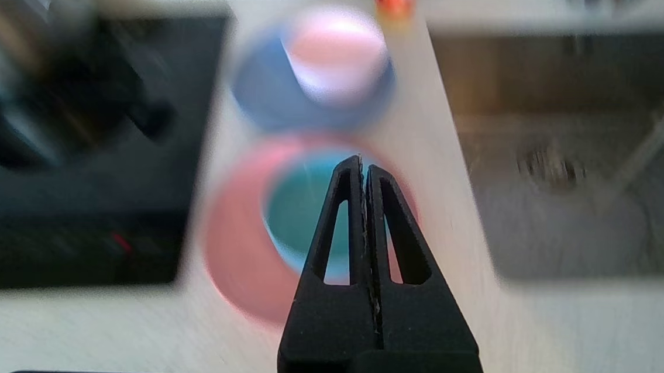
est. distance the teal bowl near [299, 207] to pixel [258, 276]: 2.9 inches.
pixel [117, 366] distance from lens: 12.0 inches.
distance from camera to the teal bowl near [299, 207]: 14.1 inches.
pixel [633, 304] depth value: 13.1 inches.
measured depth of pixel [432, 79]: 19.3 inches.
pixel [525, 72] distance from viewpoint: 25.0 inches.
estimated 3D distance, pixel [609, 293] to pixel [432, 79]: 11.9 inches.
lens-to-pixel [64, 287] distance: 13.2 inches.
